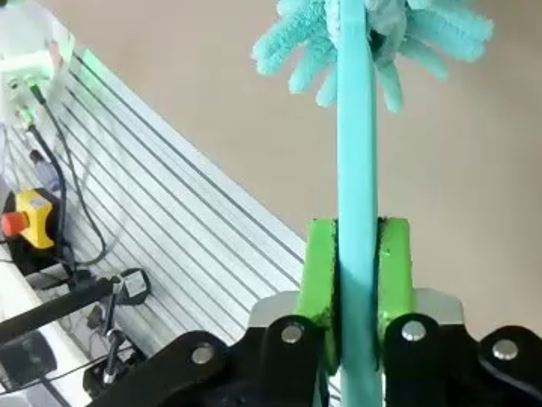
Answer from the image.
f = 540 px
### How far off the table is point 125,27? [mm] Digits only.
0

